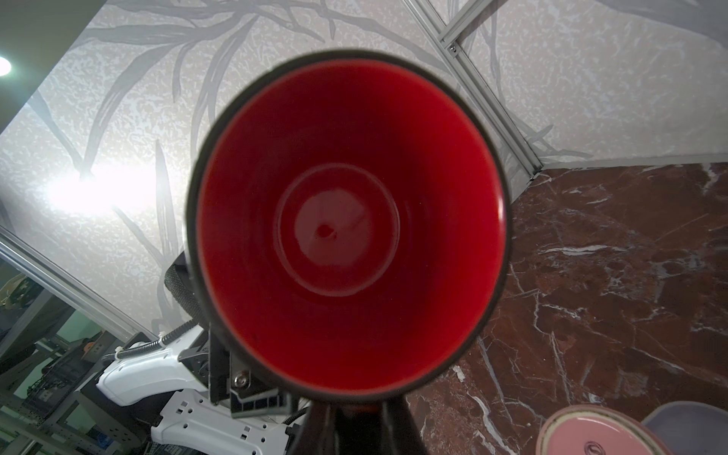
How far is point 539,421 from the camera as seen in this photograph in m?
0.32

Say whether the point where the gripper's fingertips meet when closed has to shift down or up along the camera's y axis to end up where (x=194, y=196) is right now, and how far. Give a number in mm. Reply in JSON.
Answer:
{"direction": "up", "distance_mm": 57}

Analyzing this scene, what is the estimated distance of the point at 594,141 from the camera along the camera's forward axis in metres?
0.53

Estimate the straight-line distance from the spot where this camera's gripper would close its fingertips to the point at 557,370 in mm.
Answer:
389

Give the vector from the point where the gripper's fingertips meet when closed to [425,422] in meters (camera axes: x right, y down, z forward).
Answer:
(0.122, 0.255, 0.338)

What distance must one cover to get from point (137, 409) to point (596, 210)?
78.3 centimetres

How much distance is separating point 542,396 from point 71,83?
100.8 cm

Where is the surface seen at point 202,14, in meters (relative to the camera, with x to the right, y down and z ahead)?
(-0.330, -0.437, 0.558)

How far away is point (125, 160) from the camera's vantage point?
0.59 meters

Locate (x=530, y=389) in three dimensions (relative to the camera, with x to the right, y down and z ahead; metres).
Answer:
(0.241, 0.206, 0.350)

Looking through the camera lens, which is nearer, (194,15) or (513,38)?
(513,38)

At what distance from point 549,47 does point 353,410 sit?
63.9cm

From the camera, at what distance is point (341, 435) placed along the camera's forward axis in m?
0.06

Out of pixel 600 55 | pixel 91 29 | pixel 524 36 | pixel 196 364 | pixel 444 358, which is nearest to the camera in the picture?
pixel 444 358

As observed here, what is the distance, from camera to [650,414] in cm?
24.8

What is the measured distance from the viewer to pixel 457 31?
0.55 meters

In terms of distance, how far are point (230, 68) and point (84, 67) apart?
29.5cm

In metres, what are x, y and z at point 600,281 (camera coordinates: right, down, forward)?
(0.361, 0.071, 0.375)

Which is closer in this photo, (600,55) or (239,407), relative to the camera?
(239,407)

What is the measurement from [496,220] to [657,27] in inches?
20.65

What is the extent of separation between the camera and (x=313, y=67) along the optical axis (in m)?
0.06

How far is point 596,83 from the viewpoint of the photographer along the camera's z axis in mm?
449

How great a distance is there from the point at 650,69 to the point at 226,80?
0.77m

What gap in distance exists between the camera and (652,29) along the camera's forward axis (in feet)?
1.15

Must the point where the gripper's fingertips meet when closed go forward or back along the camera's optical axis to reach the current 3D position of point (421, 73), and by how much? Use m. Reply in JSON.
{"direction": "back", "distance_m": 0.031}

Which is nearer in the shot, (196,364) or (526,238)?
(196,364)

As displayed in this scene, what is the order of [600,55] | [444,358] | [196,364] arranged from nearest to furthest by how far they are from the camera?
[444,358]
[196,364]
[600,55]
